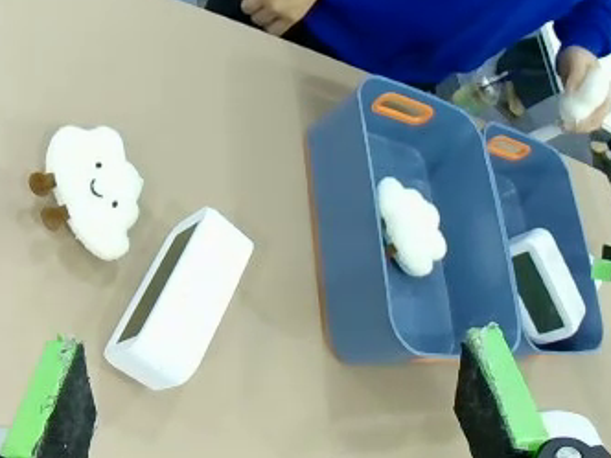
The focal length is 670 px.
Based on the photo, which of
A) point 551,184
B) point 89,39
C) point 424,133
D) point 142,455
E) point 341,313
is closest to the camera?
point 142,455

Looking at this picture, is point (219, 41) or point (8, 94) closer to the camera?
point (8, 94)

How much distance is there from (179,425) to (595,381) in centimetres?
69.1

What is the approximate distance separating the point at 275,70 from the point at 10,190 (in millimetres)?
329

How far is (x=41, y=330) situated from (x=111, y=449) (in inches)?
4.05

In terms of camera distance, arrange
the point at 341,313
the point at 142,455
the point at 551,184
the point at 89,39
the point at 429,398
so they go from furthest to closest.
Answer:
the point at 551,184
the point at 429,398
the point at 341,313
the point at 89,39
the point at 142,455

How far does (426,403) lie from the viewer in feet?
2.268

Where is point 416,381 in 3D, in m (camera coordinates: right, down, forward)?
(0.118, 0.163, 0.692)

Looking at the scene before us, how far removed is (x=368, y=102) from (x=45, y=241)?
14.36 inches

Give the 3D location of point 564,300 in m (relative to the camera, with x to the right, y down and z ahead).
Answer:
(0.316, 0.091, 0.775)

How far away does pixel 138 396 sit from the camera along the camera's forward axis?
0.495 metres

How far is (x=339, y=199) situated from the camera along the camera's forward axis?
636mm

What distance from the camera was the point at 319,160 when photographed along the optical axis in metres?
0.671

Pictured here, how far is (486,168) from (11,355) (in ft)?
1.751

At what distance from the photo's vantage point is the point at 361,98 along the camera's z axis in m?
0.629

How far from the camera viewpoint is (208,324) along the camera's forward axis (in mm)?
475

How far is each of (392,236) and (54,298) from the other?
35.0cm

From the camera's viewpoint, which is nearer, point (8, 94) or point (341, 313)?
point (8, 94)

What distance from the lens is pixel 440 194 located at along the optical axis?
0.790 meters

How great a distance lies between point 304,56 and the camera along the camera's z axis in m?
0.736

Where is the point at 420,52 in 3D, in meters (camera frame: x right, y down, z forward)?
(0.159, -0.240, 0.883)

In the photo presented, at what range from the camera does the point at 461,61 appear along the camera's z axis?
0.901 m

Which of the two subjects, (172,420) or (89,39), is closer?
(172,420)
